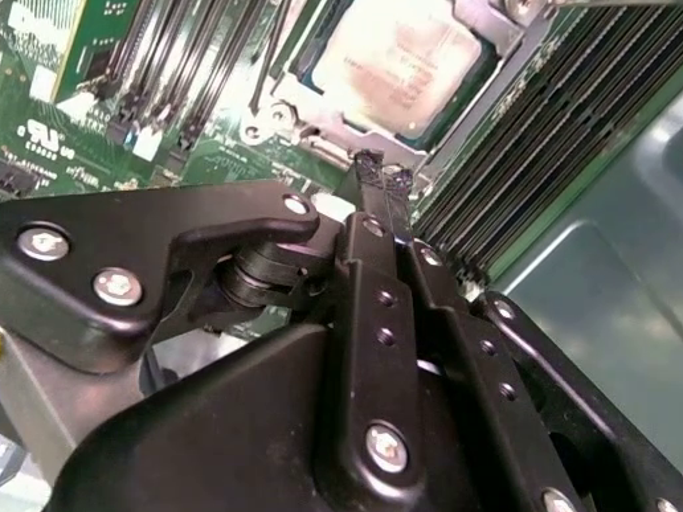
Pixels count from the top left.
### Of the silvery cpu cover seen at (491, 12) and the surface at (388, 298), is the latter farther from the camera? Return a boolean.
False

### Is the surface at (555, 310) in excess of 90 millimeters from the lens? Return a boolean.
True

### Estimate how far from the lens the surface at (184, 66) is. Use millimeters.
167 millimeters.

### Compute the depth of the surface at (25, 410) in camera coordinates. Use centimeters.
6.8 centimeters.

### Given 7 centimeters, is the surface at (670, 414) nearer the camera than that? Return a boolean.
False

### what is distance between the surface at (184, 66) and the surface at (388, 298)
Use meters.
0.116 meters.

